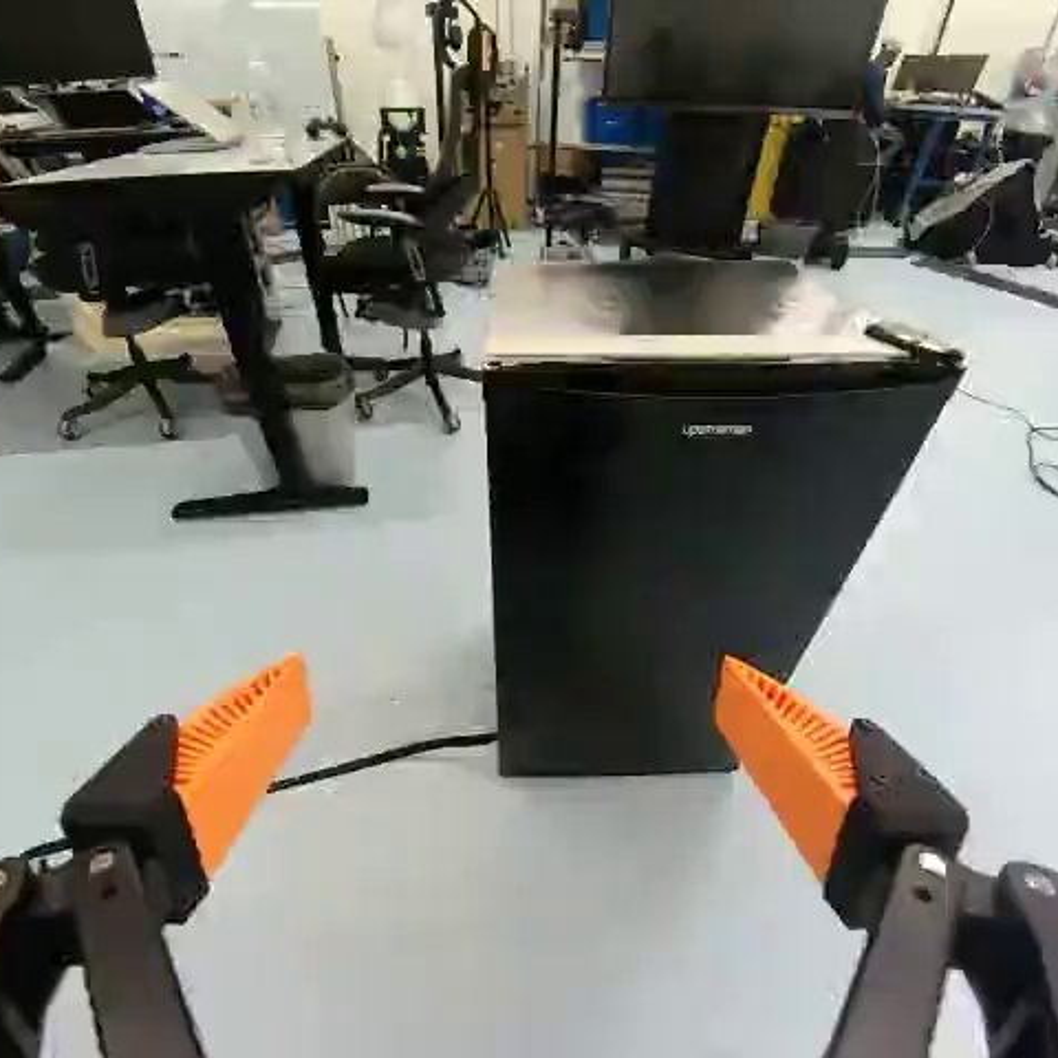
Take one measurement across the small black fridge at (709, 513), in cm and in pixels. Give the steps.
Physical span ≈ 45.2 cm
Opposite edges: (490, 522), (886, 506)
Span in pixels = √((886 − 490)² + (522 − 506)²) = 396 px
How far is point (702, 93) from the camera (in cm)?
293.6
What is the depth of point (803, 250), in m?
3.569
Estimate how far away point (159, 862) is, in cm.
10.9
